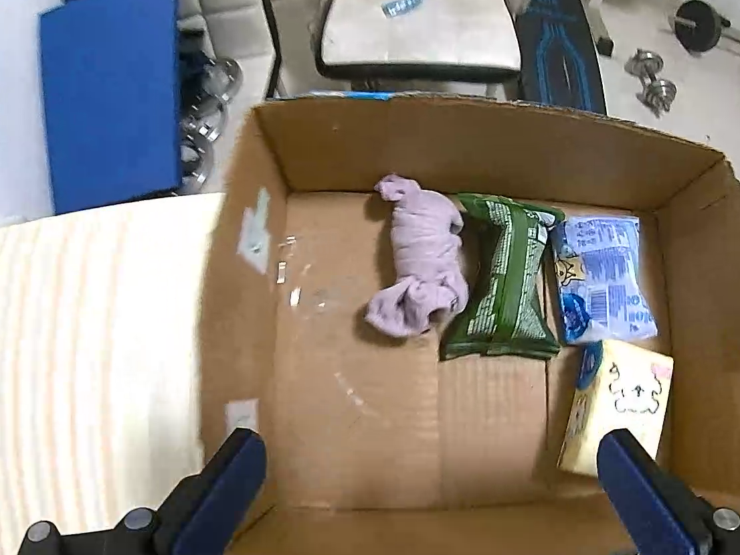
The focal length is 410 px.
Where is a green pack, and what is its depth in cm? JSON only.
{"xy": [504, 286], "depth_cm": 28.0}
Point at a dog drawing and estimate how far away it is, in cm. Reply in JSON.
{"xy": [620, 406], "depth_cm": 25.9}
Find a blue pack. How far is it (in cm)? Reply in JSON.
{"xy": [604, 275], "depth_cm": 28.9}
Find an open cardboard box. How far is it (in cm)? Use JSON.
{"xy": [714, 326], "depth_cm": 25.6}
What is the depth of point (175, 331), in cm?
29.5
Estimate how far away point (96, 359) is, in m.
0.279
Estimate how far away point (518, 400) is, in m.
0.302
